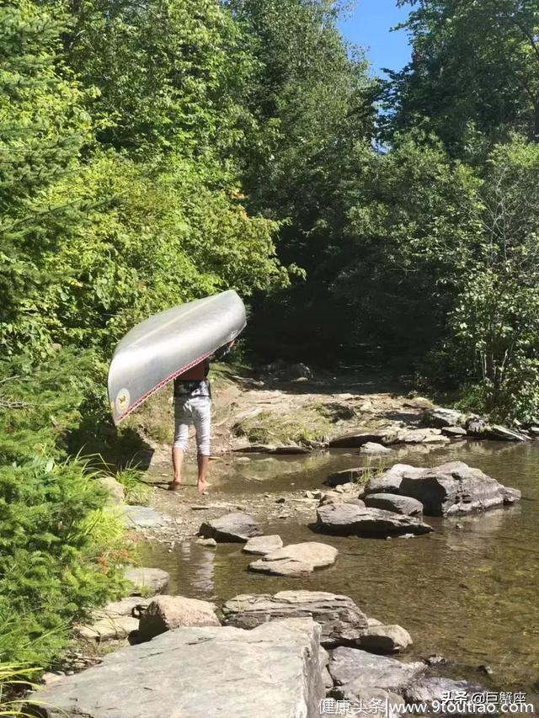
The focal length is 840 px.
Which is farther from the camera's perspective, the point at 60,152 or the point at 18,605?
the point at 60,152

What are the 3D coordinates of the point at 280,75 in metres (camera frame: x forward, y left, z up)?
(28.98, -0.39, 9.82)

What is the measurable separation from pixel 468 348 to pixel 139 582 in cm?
1133

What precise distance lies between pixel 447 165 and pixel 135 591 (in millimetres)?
15185

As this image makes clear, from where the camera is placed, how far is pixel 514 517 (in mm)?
7934

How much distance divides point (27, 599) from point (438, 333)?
16.3 metres

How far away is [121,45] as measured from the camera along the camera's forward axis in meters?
19.2

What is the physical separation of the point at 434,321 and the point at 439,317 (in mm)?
169

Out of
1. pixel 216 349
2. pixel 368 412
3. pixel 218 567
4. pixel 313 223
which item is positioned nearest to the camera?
pixel 218 567

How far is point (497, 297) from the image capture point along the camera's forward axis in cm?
1472

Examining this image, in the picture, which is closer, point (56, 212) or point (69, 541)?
point (69, 541)

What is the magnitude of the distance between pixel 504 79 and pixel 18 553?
902 inches

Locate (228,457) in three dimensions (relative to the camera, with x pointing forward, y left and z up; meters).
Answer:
(11.52, 0.56, -1.35)

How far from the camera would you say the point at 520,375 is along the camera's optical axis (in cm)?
1438

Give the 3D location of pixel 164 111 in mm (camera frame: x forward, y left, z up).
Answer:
(20625, 2581, 6095)

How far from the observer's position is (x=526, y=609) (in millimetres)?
5375

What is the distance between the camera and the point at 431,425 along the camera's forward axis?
45.7 ft

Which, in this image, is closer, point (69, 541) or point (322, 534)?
point (69, 541)

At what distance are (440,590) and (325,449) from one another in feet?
21.6

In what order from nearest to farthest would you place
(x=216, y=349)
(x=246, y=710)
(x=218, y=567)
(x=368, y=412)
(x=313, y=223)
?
(x=246, y=710)
(x=218, y=567)
(x=216, y=349)
(x=368, y=412)
(x=313, y=223)

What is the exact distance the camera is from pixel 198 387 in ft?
29.3

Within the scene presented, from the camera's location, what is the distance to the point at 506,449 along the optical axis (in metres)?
12.2

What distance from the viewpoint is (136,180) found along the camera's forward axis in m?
12.5
